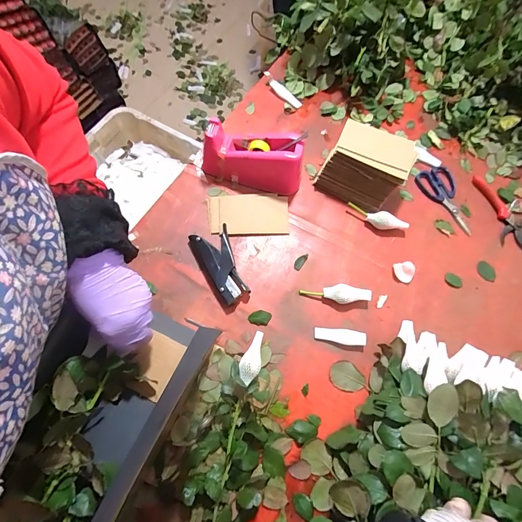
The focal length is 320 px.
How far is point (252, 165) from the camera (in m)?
0.595
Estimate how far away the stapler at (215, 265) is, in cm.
58.4
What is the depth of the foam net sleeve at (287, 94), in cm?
76.6
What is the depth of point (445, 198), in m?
0.674
